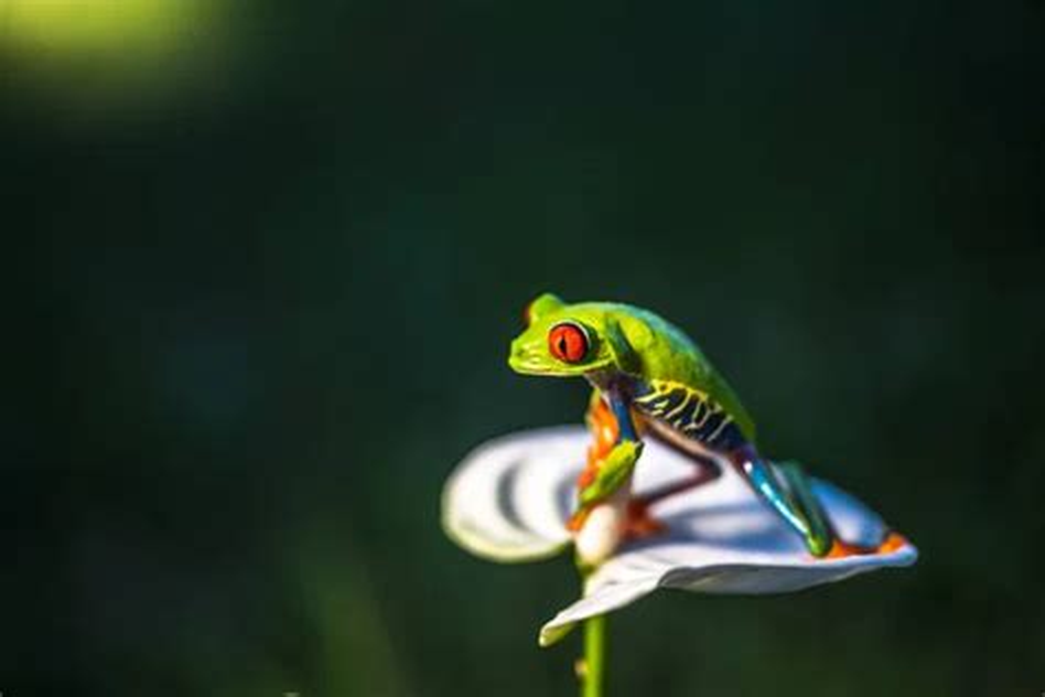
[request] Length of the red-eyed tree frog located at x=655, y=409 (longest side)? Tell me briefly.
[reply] About 0.048m, I think.
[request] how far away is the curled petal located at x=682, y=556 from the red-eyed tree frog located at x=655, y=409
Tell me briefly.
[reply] ~0.021m
